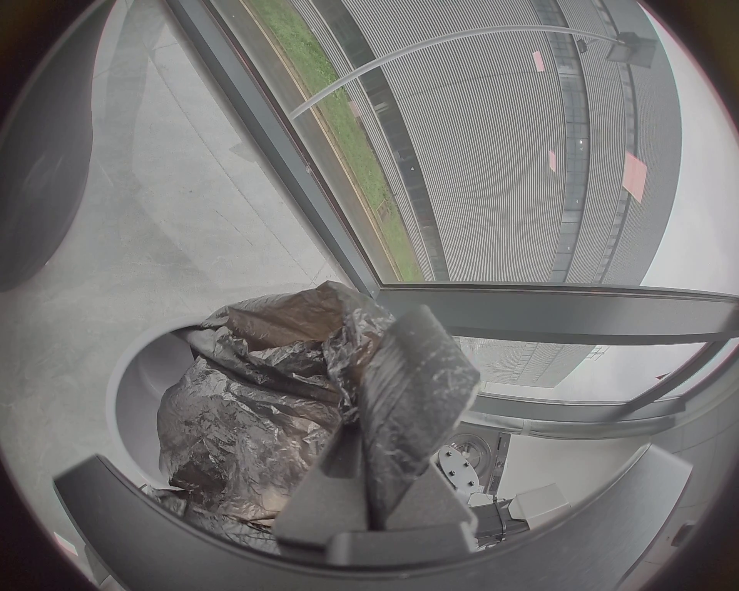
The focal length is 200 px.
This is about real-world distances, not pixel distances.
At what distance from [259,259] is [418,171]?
1.410ft

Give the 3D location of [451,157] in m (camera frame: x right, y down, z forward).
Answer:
(0.177, -0.300, 0.360)

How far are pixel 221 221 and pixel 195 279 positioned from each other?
134mm

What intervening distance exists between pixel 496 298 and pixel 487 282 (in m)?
0.062

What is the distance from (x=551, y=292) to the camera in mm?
491

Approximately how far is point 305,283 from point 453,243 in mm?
443

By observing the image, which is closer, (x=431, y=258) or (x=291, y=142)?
(x=291, y=142)

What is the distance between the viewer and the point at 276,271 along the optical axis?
0.478m

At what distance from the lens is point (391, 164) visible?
16.68 inches

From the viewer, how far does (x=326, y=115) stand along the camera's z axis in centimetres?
36.7

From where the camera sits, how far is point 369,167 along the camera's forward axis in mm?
453

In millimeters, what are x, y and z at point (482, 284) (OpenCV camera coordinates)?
(377, -38, 614)

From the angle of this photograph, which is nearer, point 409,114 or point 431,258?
point 409,114

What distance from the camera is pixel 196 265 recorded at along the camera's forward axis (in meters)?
0.316

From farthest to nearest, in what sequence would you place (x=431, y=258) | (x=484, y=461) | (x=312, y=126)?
(x=484, y=461), (x=431, y=258), (x=312, y=126)

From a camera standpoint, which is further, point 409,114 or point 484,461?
point 484,461

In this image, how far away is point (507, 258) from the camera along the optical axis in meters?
0.502

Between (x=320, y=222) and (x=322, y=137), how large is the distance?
0.236 meters

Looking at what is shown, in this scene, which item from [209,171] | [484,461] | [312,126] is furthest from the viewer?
[484,461]

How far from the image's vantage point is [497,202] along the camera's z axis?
39.3 centimetres

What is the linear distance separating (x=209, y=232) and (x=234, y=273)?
4.03 inches

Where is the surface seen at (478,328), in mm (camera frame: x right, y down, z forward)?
(324, 95, 547)

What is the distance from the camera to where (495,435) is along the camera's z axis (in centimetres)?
142.1
